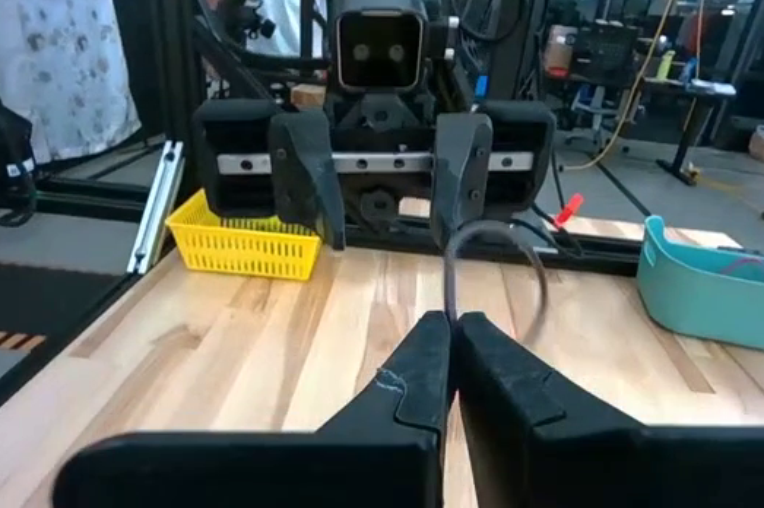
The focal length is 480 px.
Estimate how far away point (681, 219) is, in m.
3.002
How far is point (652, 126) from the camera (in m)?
4.060
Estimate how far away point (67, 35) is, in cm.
259.4
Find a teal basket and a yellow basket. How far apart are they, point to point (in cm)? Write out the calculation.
Teal basket: pixel (753, 301), depth: about 43.9 cm
Yellow basket: pixel (256, 247), depth: about 47.6 cm
Gap across the image: about 47.6 cm
Depth gap = 47.6 - 43.9 = 3.7 cm
Straight-line distance = sqrt(gap across the image^2 + depth gap^2) = sqrt(47.6^2 + 3.7^2) = 47.7 cm
